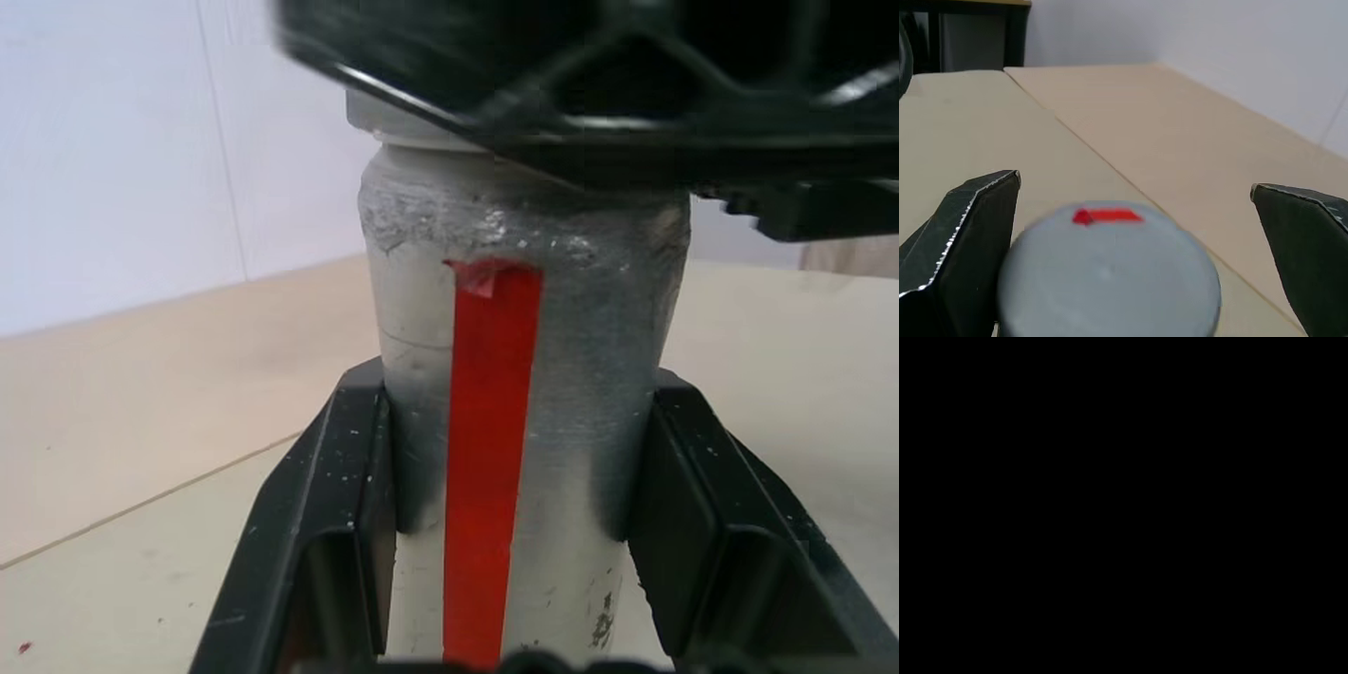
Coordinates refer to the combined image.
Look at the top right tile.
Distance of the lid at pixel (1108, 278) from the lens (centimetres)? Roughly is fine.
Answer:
That's 7 cm.
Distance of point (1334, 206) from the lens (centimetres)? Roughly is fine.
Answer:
That's 7 cm.
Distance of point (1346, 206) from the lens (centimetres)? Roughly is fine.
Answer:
That's 7 cm.
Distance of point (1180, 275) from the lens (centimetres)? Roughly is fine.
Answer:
That's 7 cm.
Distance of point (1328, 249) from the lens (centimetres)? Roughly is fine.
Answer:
That's 7 cm.
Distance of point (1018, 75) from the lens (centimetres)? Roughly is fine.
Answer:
That's 64 cm.
